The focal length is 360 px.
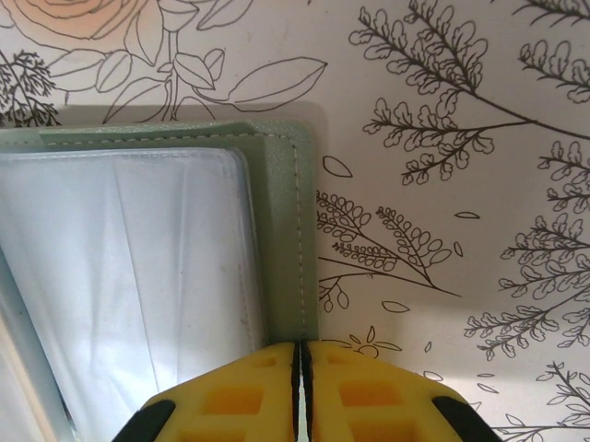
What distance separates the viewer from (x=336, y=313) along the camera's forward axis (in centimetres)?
8.9

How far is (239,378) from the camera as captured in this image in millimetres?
72

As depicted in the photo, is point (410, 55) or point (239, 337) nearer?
point (410, 55)

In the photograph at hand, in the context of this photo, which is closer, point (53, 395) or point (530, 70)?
point (530, 70)

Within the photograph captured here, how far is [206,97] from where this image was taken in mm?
74

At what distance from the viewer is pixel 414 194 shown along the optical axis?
75 mm

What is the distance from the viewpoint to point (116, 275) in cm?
8.6

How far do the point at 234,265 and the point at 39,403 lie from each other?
8.2cm

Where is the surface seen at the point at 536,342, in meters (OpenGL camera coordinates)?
(0.057, -0.029, -0.085)

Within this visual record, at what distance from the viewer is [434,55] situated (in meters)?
0.07

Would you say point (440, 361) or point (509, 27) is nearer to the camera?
point (509, 27)

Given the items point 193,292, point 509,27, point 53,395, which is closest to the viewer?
point 509,27

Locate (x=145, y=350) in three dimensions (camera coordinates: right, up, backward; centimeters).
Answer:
(-4.0, -3.4, -9.3)

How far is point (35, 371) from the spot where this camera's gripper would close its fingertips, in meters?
0.08

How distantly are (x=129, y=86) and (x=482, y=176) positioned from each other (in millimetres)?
75

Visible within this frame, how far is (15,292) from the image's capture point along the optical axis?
94mm

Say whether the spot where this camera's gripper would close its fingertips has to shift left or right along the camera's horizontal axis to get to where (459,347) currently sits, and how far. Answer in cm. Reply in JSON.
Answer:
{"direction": "right", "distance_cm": 3.9}

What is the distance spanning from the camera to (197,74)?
0.07 meters

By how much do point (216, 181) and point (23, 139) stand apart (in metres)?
0.05

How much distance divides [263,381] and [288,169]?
43 mm

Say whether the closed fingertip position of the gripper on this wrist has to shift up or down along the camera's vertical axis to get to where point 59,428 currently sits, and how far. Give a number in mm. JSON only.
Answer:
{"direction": "down", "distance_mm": 30}

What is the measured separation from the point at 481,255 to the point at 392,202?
0.076 feet

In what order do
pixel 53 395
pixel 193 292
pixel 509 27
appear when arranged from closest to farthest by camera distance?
pixel 509 27
pixel 193 292
pixel 53 395

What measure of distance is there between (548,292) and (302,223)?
5.7 cm

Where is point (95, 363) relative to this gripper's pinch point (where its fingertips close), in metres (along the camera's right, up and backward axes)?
(-0.057, -0.004, -0.005)

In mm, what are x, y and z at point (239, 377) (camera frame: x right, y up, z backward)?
(-12, -31, -72)

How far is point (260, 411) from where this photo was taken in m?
0.06
